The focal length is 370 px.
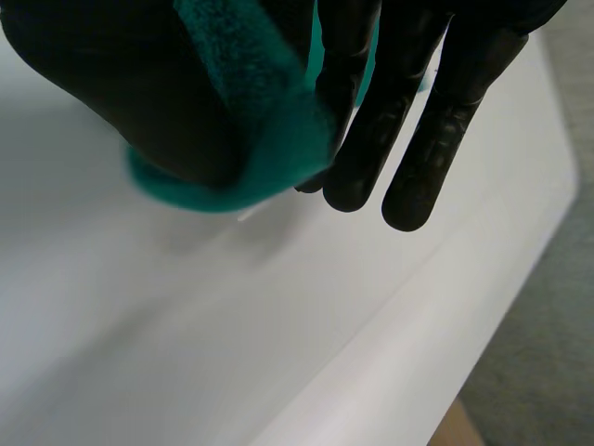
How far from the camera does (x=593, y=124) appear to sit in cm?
56.6
